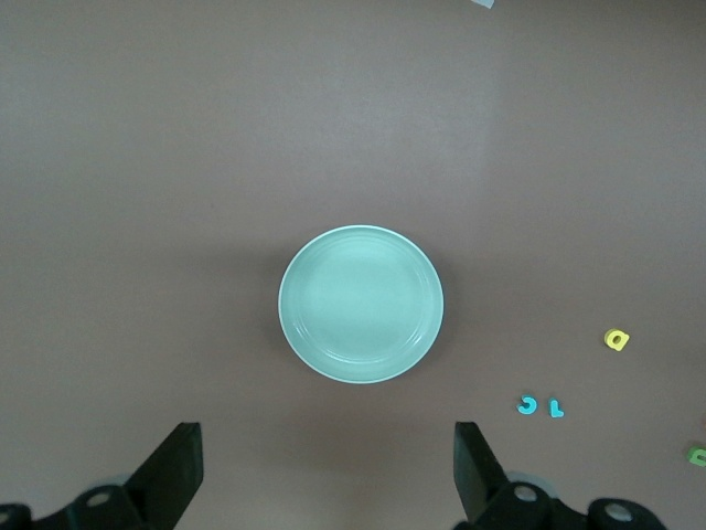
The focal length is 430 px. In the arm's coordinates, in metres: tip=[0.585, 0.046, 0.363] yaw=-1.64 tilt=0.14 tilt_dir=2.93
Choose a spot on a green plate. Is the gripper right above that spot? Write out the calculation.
Green plate: pixel (362, 319)
Going straight down, the gripper lands at: (353, 252)
Offset right in the image ~ 0.009 m
Offset up in the image ~ -0.086 m
Image right, in the arm's axes = (cos(yaw), sin(yaw)) = (cos(-1.64), sin(-1.64)) = (-0.069, -0.998)
Image up, in the arm's axes = (-sin(yaw), cos(yaw)) = (0.998, -0.069)
Move = offset right * image right + offset up * image up = 0.009 * (-0.069, -0.998) + (-0.086) * (0.998, -0.069) = (-0.086, -0.003) m
Target = tip + move = (0.585, 0.046) + (-0.086, -0.003) = (0.499, 0.043) m
Length of the move = sqrt((-0.086)**2 + (-0.003)**2) = 0.086 m
Lined up (within 0.02 m)? 0.086 >= 0.02, so no
